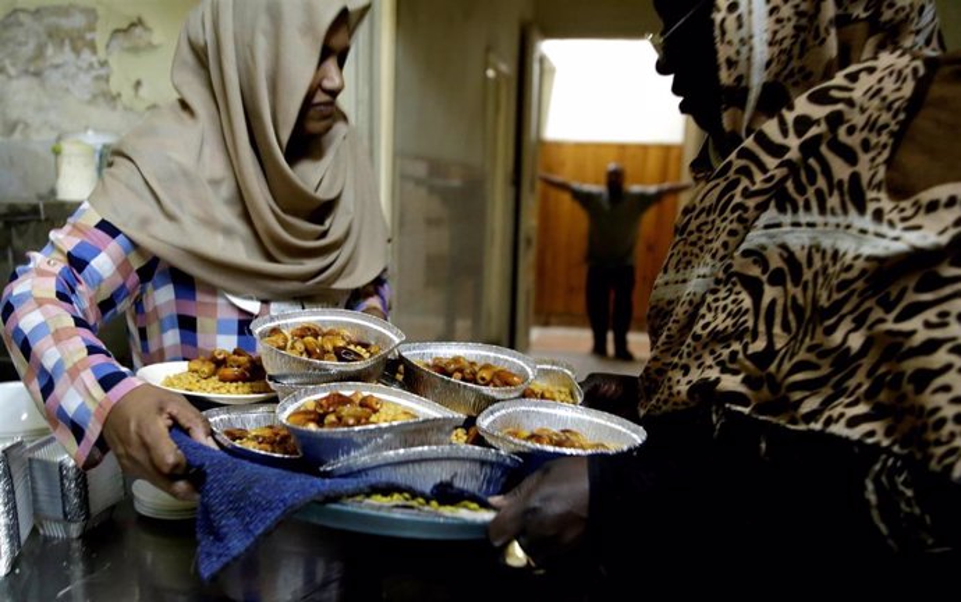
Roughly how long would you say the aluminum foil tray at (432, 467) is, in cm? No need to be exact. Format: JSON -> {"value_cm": 22}
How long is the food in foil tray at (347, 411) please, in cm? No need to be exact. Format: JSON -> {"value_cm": 16}
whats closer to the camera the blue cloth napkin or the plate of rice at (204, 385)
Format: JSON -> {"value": "blue cloth napkin"}
